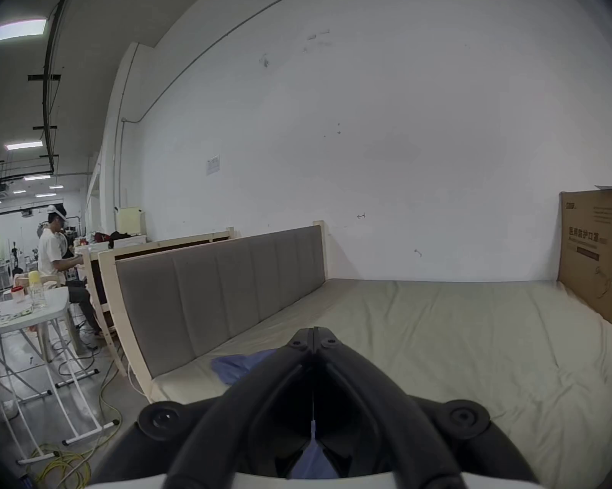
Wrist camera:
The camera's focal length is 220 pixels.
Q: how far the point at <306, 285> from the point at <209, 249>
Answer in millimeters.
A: 630 millimeters.
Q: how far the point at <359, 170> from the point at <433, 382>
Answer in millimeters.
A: 1148 millimeters.
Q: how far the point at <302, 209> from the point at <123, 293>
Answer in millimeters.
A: 1197 millimeters.
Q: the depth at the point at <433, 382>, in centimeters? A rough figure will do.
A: 40 centimeters.
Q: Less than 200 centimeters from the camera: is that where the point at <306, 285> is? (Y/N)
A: Y.
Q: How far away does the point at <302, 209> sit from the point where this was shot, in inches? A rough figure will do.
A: 58 inches.
